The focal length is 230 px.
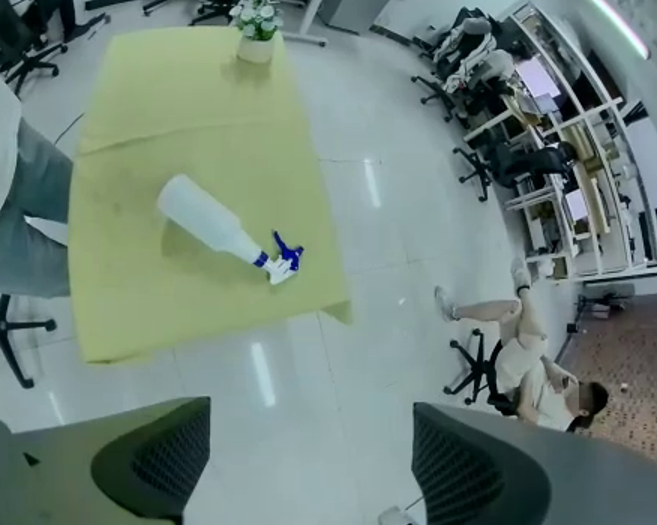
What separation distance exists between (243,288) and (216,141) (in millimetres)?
349

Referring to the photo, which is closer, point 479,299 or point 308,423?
point 308,423

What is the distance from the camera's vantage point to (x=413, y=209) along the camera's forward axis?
174.8 cm

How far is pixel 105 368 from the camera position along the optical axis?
2.391ft

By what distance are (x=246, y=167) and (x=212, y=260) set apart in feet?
0.751

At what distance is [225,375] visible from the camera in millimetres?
981

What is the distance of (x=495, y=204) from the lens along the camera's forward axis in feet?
8.111

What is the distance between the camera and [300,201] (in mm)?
531

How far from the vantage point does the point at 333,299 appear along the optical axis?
52.1cm

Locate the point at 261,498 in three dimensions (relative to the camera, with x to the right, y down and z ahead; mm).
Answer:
(-372, 1376, 875)

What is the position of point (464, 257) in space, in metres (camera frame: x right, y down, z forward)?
(1.248, -0.071, 1.948)

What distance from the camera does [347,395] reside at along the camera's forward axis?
1.232 m

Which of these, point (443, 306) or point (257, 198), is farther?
point (443, 306)

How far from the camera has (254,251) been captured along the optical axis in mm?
420

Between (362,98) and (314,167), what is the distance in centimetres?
175.2

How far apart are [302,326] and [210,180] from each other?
93.1cm

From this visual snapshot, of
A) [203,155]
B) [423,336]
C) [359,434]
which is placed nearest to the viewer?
[203,155]

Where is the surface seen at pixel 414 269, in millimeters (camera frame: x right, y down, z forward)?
(638, 41, 1636)

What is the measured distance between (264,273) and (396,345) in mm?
1274

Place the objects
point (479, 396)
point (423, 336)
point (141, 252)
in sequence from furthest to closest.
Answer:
point (479, 396)
point (423, 336)
point (141, 252)

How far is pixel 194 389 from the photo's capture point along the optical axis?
0.900 meters

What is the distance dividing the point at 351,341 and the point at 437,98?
3011mm

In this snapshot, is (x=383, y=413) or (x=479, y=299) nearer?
(x=383, y=413)
